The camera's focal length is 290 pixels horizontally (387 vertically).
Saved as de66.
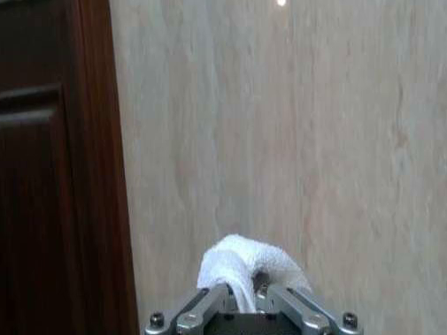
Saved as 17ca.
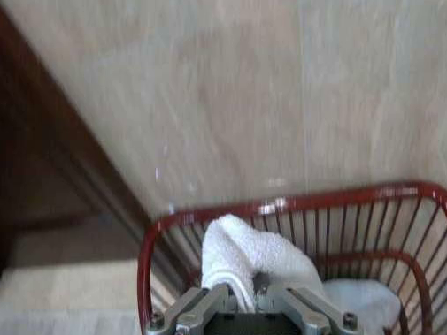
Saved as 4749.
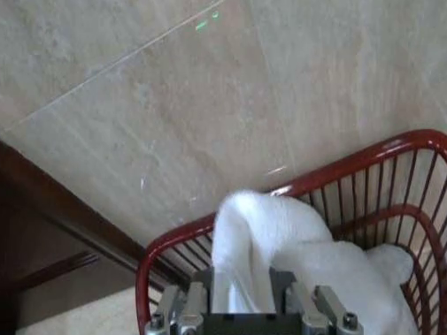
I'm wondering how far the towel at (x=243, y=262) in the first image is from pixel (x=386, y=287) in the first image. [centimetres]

24.0 cm

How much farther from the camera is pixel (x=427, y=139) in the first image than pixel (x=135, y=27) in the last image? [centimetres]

9.9 cm

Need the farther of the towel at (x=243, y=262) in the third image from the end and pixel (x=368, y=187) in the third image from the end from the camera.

Pixel (x=368, y=187) in the third image from the end

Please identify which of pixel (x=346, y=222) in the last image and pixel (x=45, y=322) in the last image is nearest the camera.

Pixel (x=346, y=222) in the last image

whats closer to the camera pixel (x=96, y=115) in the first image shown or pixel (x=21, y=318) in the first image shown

Pixel (x=96, y=115) in the first image shown

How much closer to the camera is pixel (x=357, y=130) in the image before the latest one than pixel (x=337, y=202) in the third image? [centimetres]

8.9 cm

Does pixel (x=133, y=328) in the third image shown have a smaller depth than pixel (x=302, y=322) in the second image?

No

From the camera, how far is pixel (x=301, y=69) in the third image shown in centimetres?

25.3 cm

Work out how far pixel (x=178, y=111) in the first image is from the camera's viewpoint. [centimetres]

38.8 cm

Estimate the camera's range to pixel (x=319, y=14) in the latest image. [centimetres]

22.1 cm

